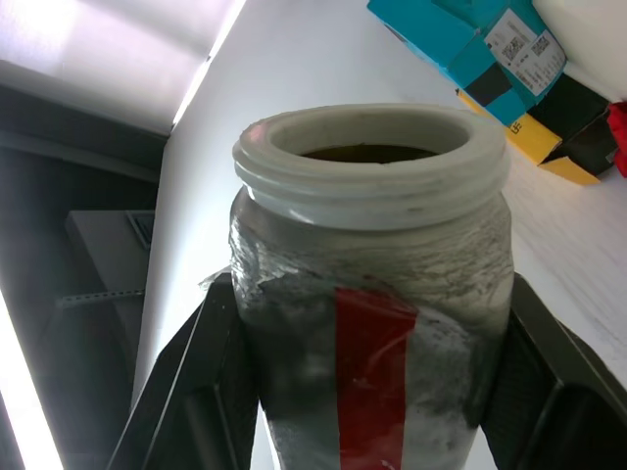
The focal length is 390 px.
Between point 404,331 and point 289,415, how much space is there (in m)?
0.031

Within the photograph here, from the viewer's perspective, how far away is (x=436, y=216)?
5.5 centimetres

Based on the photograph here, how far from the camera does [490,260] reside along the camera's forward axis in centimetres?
6.0

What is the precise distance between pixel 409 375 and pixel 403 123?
4.4cm

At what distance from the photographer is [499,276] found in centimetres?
6.2

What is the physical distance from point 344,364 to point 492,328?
2.5cm

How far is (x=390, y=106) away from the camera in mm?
72

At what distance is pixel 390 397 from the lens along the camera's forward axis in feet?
0.210

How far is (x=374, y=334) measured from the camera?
5.9 cm

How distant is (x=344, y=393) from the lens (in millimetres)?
64

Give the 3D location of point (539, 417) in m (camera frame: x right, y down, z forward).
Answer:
(0.036, 0.029, 0.060)

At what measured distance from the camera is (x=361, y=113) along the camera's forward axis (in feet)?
0.236

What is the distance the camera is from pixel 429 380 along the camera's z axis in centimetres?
6.3

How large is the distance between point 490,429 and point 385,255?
1.79 inches

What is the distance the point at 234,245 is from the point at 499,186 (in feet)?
0.148

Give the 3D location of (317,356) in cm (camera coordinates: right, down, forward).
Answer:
(0.1, 2.0, 6.3)

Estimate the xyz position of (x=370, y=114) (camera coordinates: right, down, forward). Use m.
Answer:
(0.011, -0.022, 0.072)

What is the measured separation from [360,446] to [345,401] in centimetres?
1.3
